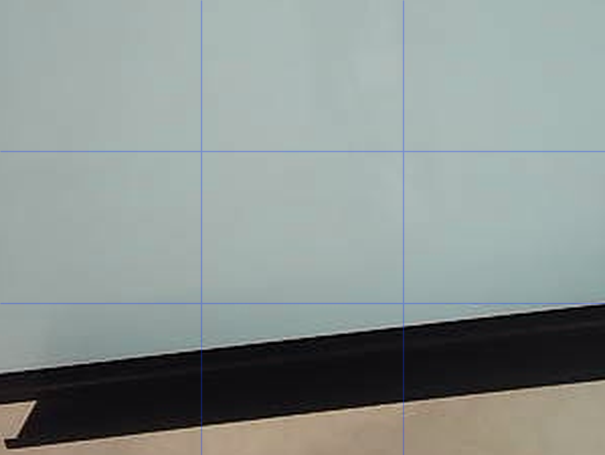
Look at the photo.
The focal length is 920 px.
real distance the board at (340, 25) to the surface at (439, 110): 5.2 centimetres
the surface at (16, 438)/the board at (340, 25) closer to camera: the board at (340, 25)
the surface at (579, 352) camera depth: 39.6 centimetres
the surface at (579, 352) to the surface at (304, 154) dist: 15.1 centimetres
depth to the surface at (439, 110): 35.1 centimetres
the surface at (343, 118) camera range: 35.4 centimetres
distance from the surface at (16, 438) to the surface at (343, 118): 20.0 centimetres
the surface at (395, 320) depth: 41.6 centimetres
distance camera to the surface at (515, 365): 39.7 centimetres
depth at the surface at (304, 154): 36.4 centimetres
